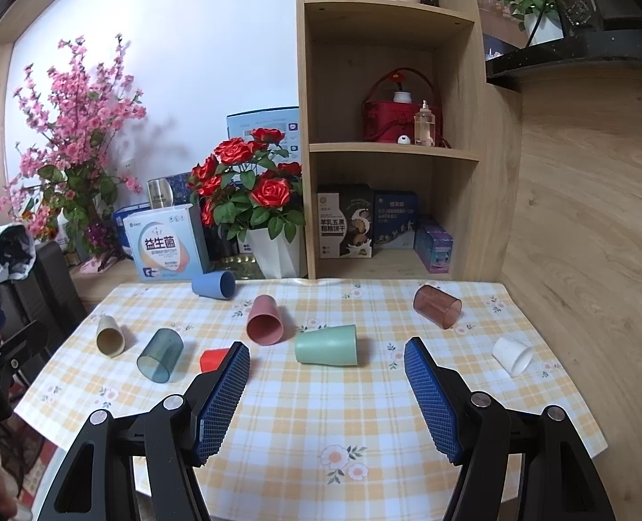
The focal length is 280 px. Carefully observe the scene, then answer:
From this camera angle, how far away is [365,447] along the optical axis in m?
0.312

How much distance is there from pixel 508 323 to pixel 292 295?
526mm

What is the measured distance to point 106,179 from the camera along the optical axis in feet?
2.827

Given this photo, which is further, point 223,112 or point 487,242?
point 223,112

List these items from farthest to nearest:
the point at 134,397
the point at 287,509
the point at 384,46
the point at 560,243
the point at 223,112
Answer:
the point at 223,112
the point at 384,46
the point at 560,243
the point at 134,397
the point at 287,509

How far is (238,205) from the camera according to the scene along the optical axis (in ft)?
1.907

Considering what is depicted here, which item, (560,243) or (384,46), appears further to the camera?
(384,46)

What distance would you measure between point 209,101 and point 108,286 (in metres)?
0.778

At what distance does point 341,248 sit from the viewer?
89.8 cm

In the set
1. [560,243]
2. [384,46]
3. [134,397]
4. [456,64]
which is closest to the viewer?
[134,397]

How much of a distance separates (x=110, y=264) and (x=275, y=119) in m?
0.921

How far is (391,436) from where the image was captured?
324mm

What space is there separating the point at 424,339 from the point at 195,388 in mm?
510

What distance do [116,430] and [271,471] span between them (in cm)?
31.4

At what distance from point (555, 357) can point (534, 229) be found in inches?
11.79

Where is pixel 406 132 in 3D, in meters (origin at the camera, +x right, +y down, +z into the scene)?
(0.242, -0.369, 0.710)

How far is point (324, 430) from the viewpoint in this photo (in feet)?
1.121

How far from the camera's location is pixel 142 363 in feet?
1.293

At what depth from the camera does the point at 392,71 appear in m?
0.688

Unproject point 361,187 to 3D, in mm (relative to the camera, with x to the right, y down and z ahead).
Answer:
(132, -239, 886)

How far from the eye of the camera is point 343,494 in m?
0.249

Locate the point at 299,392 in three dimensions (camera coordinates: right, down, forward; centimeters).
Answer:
(-3.5, 21.0, 40.8)

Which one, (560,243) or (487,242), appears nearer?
(560,243)
